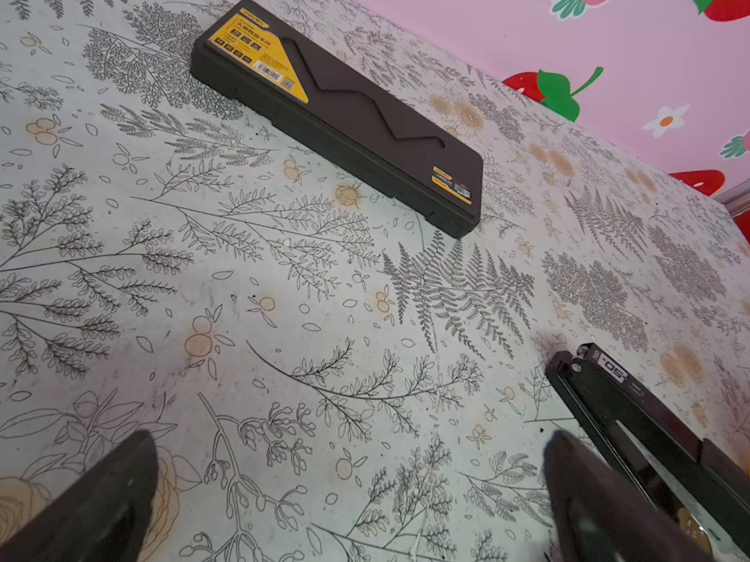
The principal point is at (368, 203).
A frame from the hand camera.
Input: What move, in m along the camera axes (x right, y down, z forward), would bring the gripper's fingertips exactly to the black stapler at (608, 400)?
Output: (0.180, 0.065, 0.184)
